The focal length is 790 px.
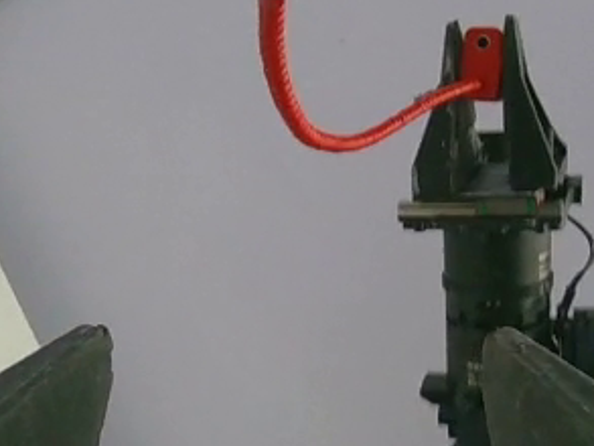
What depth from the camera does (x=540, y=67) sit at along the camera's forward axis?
2.409 feet

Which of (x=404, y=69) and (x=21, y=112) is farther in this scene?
(x=21, y=112)

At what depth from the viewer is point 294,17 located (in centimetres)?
78.4

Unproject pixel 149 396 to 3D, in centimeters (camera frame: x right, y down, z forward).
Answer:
(-13.9, 16.3, 74.0)

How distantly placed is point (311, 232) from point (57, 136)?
0.278 m

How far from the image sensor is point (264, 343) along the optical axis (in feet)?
2.408

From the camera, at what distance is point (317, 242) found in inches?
29.30

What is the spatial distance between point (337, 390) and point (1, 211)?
1.246 feet

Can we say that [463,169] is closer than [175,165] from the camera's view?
Yes

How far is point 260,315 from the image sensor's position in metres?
0.740

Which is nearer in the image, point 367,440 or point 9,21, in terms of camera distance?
point 367,440

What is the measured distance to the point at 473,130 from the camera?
1.290 feet

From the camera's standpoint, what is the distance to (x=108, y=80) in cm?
80.6

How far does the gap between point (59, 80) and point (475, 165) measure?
1.804 feet

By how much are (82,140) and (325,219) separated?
260 mm

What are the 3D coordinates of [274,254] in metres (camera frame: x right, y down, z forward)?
(-0.021, 0.030, 0.748)

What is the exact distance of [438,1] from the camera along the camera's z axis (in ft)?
2.515
